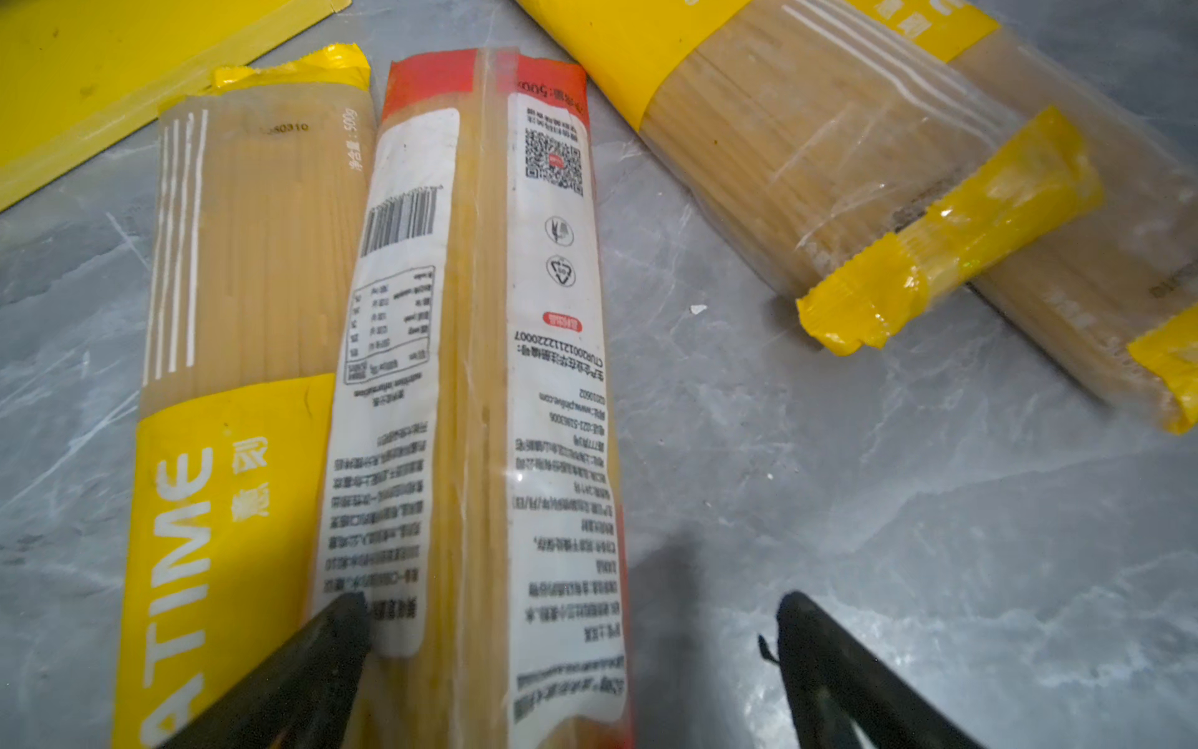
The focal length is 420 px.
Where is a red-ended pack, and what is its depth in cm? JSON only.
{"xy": [472, 526], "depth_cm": 9.3}
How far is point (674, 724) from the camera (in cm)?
11.6
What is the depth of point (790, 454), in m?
0.139
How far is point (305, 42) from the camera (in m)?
0.221
